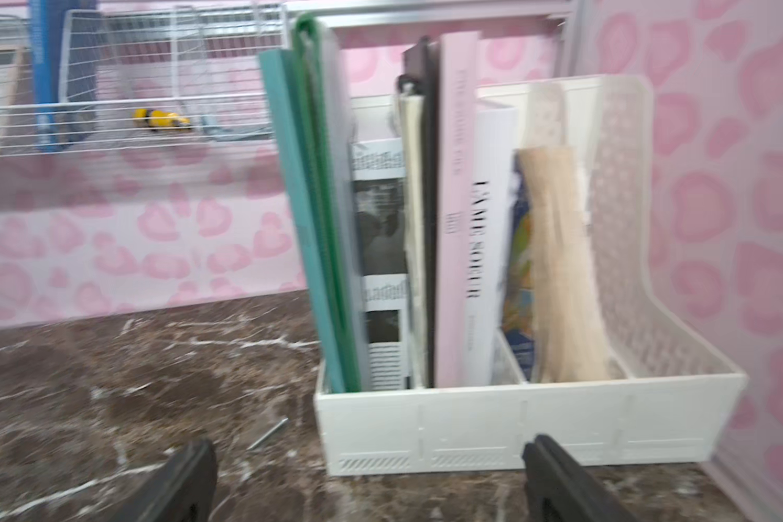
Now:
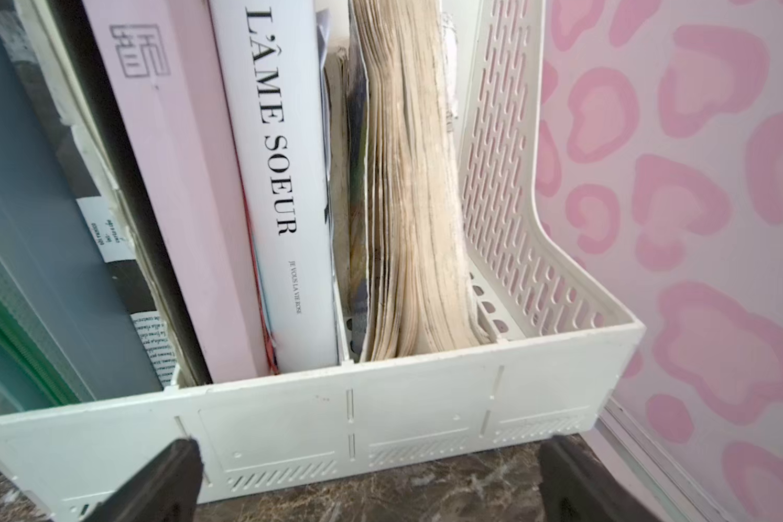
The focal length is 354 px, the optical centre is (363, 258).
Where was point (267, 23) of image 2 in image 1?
[484, 186]
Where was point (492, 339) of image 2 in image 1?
[624, 376]
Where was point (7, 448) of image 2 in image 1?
[331, 414]
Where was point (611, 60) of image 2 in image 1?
[708, 167]
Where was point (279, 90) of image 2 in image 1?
[483, 219]
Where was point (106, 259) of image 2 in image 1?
[368, 309]
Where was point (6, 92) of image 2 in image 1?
[355, 227]
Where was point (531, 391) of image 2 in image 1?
[653, 418]
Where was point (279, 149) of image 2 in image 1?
[477, 249]
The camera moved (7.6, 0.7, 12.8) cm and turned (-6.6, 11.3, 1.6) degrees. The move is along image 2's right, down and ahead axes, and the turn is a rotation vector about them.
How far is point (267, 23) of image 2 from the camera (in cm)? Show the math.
Same point in image 1: (484, 186)
Lens distortion: small, but non-square pixels can throw off triangulation
Depth by eye ~ 14.5 cm
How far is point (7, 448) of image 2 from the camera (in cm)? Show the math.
Same point in image 1: (331, 414)
Lens distortion: small, but non-square pixels can throw off triangulation
Depth by eye ~ 15.4 cm
